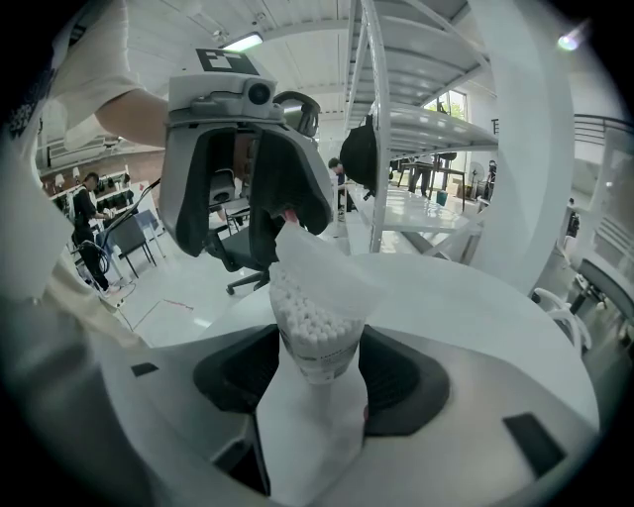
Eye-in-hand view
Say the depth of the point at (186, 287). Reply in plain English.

1.28 meters, roughly.

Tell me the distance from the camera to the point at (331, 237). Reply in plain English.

It's about 2.03 meters away.

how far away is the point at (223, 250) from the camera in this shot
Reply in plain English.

Depth: 0.72 meters.

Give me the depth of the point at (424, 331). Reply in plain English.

I'd estimate 0.13 meters.

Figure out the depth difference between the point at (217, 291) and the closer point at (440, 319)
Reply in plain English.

1.10 meters farther.

